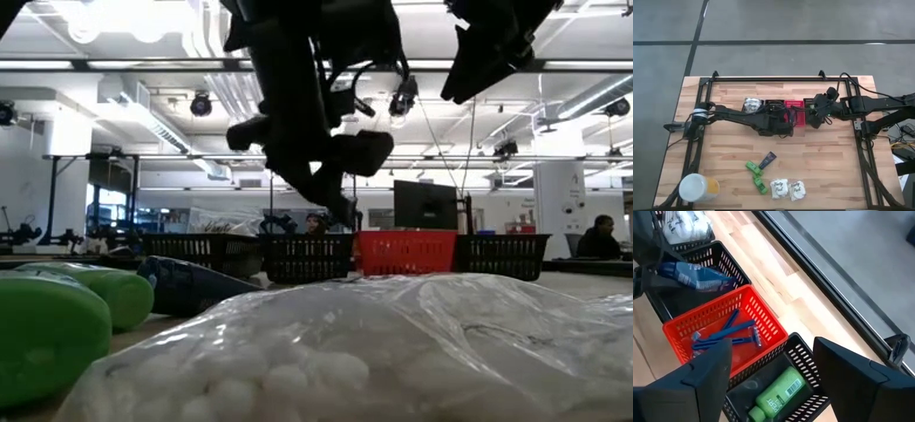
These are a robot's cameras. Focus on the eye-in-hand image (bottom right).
Q: Is it the spot at pixel (777, 280) or the green bottle located at (777, 393) that's closer to the camera? Use a full sentence.
A: Comparing the spot at pixel (777, 280) and the green bottle located at (777, 393), the smaller distance from the camera belongs to the green bottle located at (777, 393).
Q: From the camera's point of view, is the spot at pixel (674, 367) more than 69 cm away?
A: No
Q: what's the real distance the green bottle located at (777, 393) to the spot at pixel (674, 367)
I need it in cm. Use a full sentence.
A: The Euclidean distance from the green bottle located at (777, 393) to the spot at pixel (674, 367) measures 16.4 cm.
Q: What's the distance to the spot at pixel (792, 385) from the camera position (cm)? Tell me briefly.
A: The spot at pixel (792, 385) sits 30.0 cm from the camera.
Q: Along the viewing direction, how far away is the spot at pixel (858, 226) (cm)? Use a full sentence.
A: The distance from the camera to the spot at pixel (858, 226) is 217.0 cm.
Q: Range to the spot at pixel (895, 238) (cm)? Use a full sentence.
A: The photo places the spot at pixel (895, 238) at a depth of 224.4 cm.
